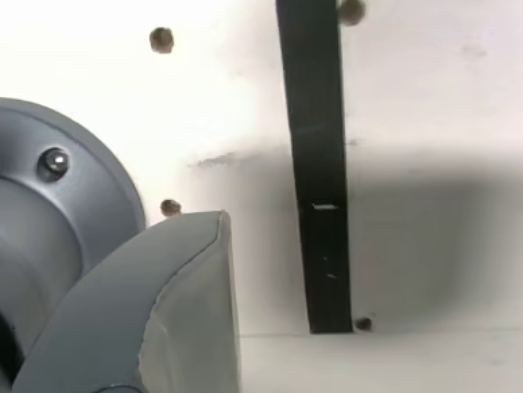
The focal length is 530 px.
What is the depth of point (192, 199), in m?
0.22
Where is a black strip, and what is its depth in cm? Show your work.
Pixel: (316, 157)
Edge pixels: (292, 158), (345, 156)
Size in the image = √((345 - 292)² + (158 - 156)²) = 53 px
Physical size ≈ 2.0 cm
Distance = focal length × physical size / size in the image = 530 × 2.0 / 53 = 20.0 cm
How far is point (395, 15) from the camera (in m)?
0.17
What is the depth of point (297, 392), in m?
0.28
